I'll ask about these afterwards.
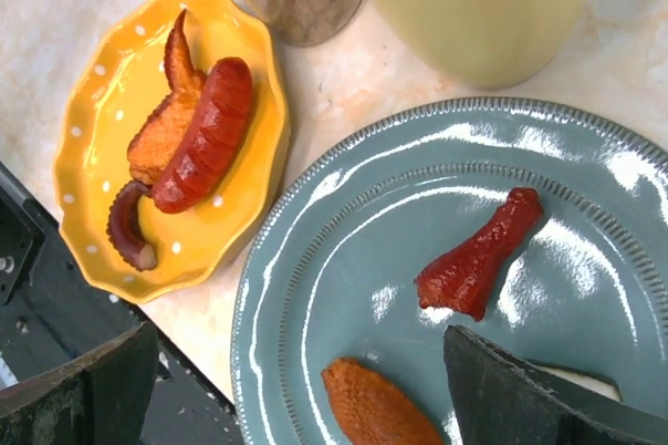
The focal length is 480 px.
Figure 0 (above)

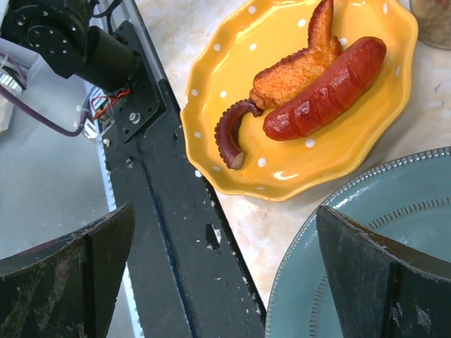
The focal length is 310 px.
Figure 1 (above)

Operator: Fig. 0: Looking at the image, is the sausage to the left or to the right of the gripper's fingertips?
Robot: left
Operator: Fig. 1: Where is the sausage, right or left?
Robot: right
